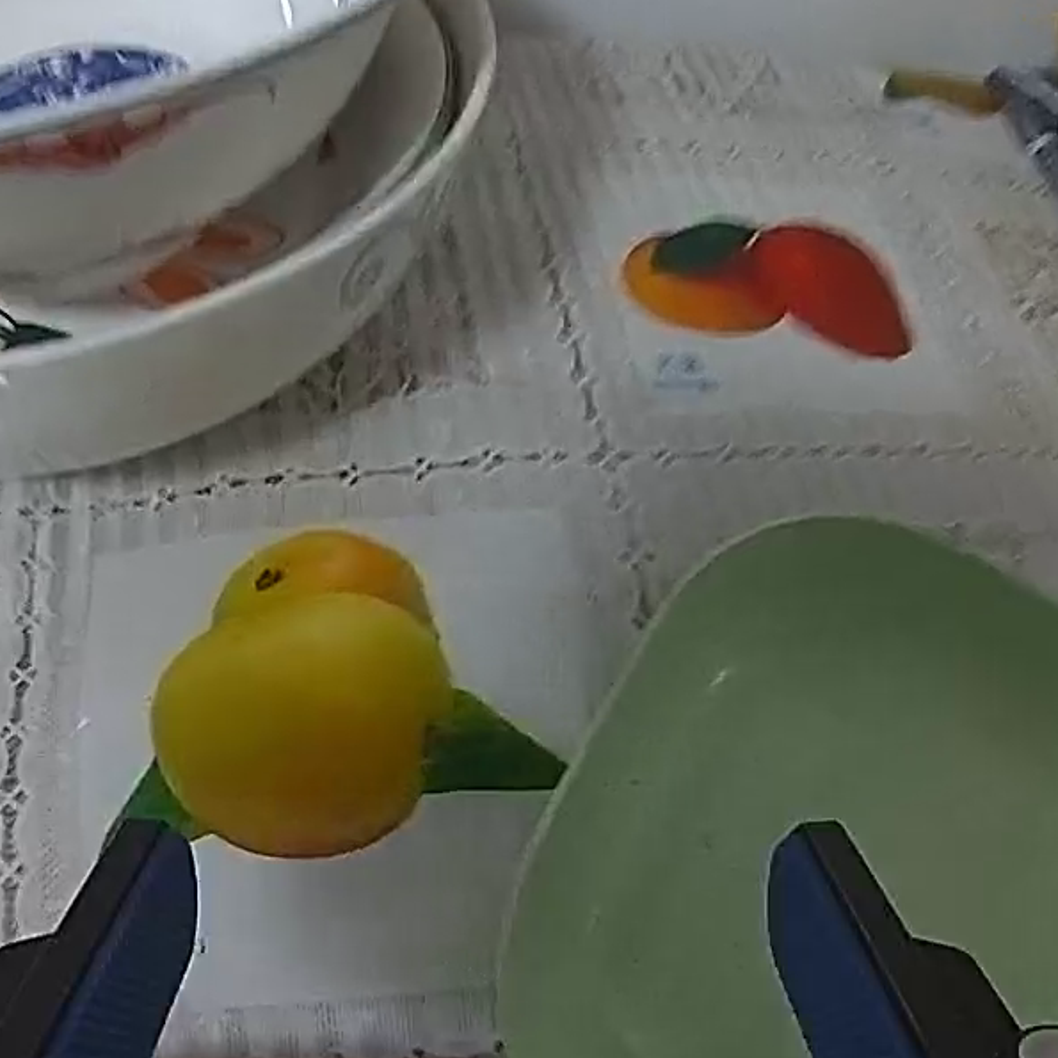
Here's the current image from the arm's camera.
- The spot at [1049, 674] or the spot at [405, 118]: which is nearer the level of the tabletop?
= spot at [1049, 674]
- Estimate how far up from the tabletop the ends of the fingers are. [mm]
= 61
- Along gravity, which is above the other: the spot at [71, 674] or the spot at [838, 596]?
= spot at [838, 596]
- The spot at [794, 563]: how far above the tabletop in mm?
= 25
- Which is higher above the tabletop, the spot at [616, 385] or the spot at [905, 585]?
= spot at [905, 585]
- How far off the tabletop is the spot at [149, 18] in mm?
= 39
